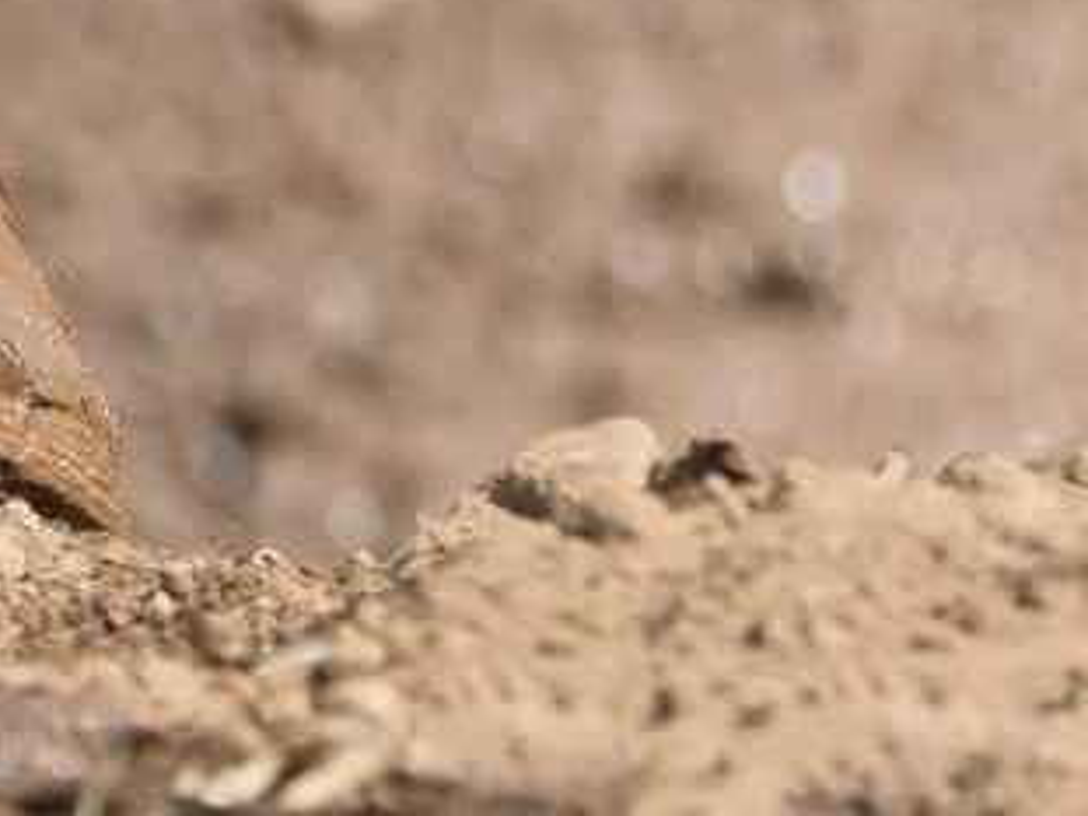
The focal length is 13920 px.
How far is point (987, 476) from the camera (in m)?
3.22
